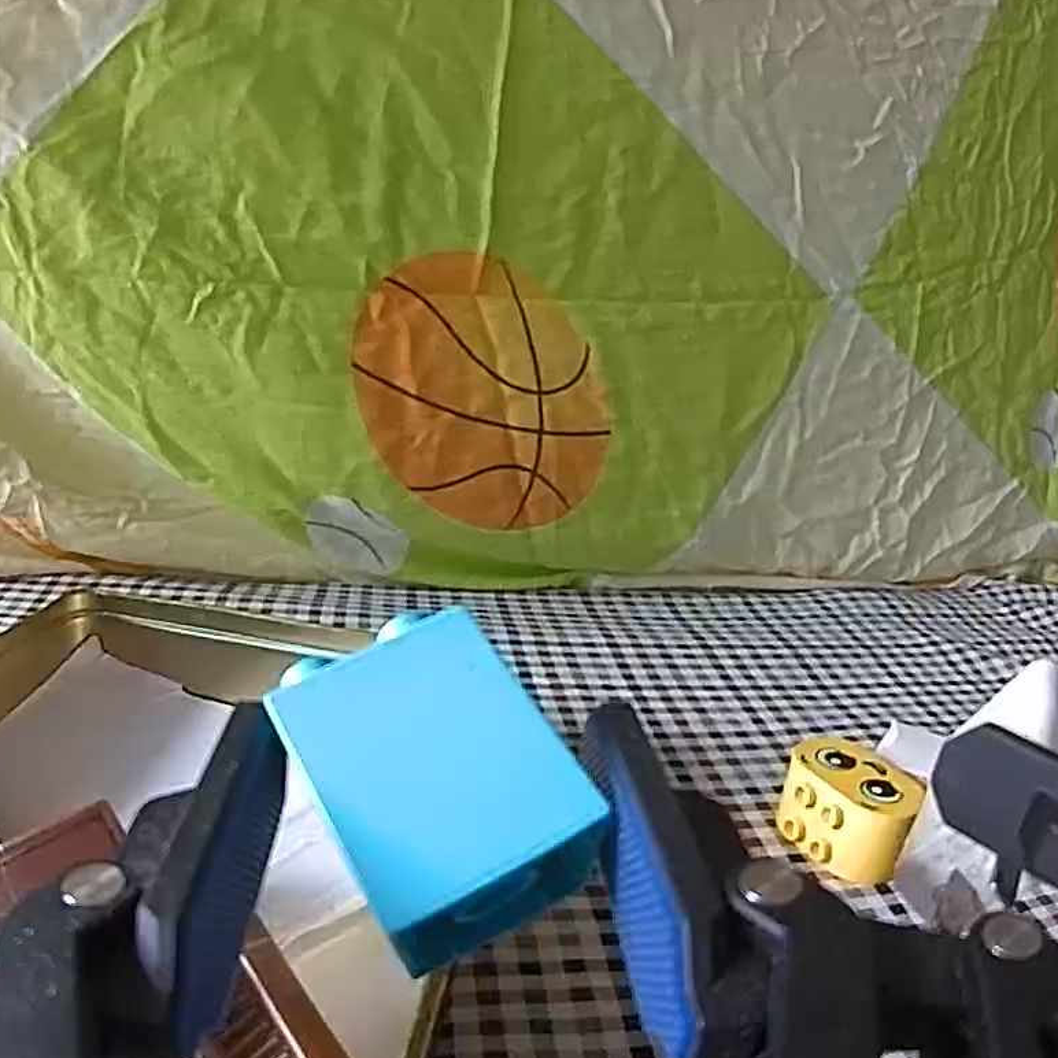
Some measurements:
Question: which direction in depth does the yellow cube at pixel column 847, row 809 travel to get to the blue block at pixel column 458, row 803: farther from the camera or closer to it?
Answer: Closer.

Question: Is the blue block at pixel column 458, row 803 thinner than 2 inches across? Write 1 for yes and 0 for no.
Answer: 1

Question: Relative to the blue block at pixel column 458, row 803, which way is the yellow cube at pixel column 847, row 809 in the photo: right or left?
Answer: Right.

